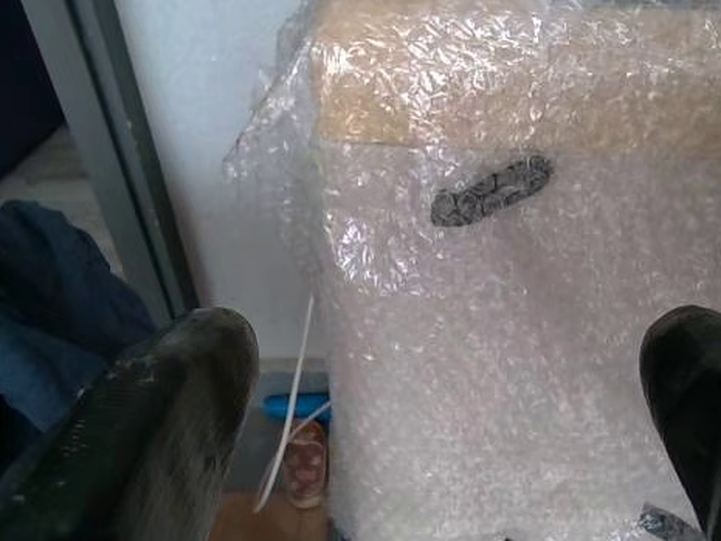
How far apart are the spot at (242, 56) and the spot at (442, 161) in real space, point to point in m?
0.596
Can you measure the spot at (179, 425) to the spot at (445, 420) in m?
0.287
Please report the distance between the lens and the spot at (442, 161). (in m)
0.272
Tell me the distance from the viewpoint to the spot at (572, 13). (in m)
0.245
